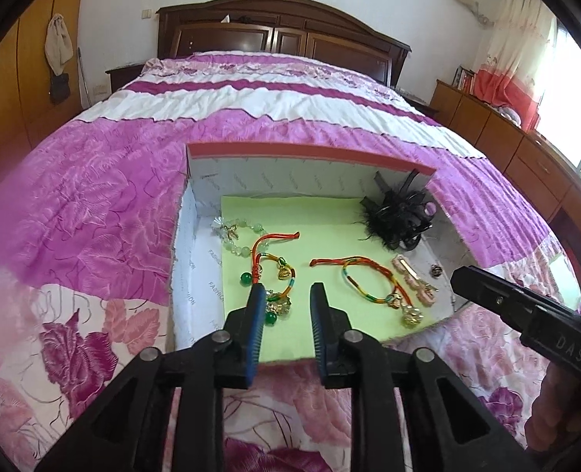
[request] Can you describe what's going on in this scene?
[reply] An open box holding bracelets, beaded pieces and a dark hair accessory sits on a bed with a floral cover. A black gripper reaches in from the bottom of the view, and part of a person's hand and a black cylindrical object show at the right. Behind the bed are a dark wooden headboard and wooden cabinets.
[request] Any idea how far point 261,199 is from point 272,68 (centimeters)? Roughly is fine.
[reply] 114 centimetres
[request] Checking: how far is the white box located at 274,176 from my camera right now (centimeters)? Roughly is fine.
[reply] 22 centimetres
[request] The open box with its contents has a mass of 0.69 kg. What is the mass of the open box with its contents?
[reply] 0.69 kg
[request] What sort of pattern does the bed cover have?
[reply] Floral, with leaves and flowers
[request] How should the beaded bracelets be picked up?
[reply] Grip them gently and lift slowly so the strings don't snag or break.
